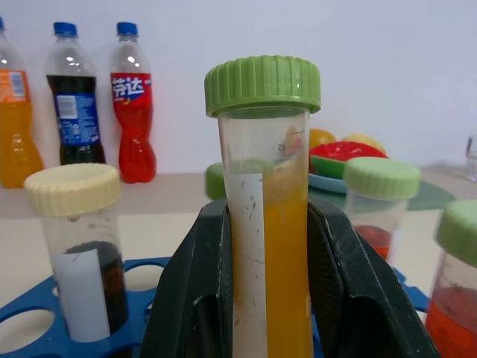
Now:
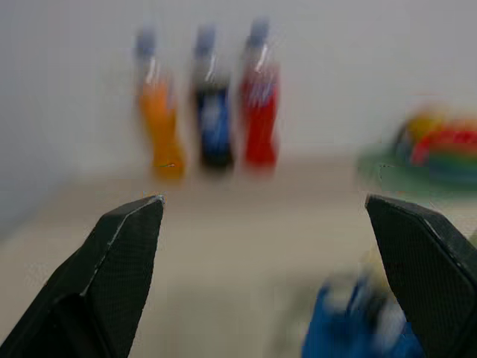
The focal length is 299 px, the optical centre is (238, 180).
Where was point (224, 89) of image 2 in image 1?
[89, 81]
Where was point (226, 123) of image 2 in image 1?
[91, 120]
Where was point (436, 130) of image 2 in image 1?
[324, 144]
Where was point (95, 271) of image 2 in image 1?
on the gripper
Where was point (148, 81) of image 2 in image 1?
out of view
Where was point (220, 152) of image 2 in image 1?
[83, 153]
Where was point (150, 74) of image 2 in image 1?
out of view
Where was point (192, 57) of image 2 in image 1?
[55, 44]
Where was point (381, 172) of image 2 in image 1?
hidden
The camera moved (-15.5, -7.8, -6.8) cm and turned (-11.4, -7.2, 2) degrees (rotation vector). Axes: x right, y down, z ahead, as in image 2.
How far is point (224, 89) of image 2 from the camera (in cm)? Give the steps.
In image 1: (89, 81)
Lens distortion: small
With the camera's turn undone = (89, 81) rotated by (11.4, 7.2, -2) degrees = (118, 22)
Disparity in x = 118 - 224 = -106 px
Pixels from centre = 118 - 238 = -120 px
Depth = (focal length * move right - pixels from centre * move ahead) / disparity = (299 * (-15.5) - (-120) * (-6.8)) / (-106) = (-4634.5 - 816) / (-106) = -5450.5 / (-106) = 51.4 cm
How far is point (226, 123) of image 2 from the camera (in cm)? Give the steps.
In image 1: (91, 120)
Lens distortion: small
With the camera's turn undone = (91, 120) rotated by (11.4, 7.2, -2) degrees = (125, 64)
Disparity in x = 125 - 226 = -101 px
Pixels from centre = 125 - 238 = -113 px
Depth = (focal length * move right - pixels from centre * move ahead) / disparity = (299 * (-15.5) - (-113) * (-6.8)) / (-101) = (-4634.5 - 768.4) / (-101) = -5402.9 / (-101) = 53.5 cm
